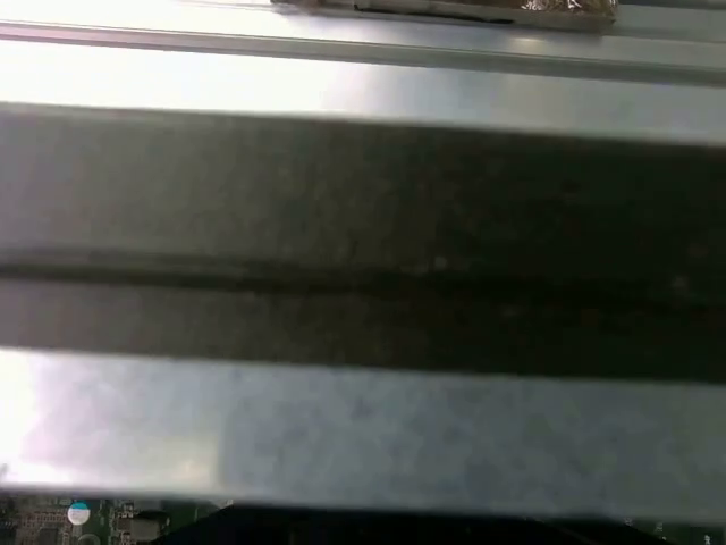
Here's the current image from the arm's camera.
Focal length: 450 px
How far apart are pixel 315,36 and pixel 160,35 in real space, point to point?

~7.2 cm

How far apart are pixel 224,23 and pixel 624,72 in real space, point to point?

~19.0 cm

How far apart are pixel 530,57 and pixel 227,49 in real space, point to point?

~14.2 cm

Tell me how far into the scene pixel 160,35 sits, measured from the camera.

~20.6 cm

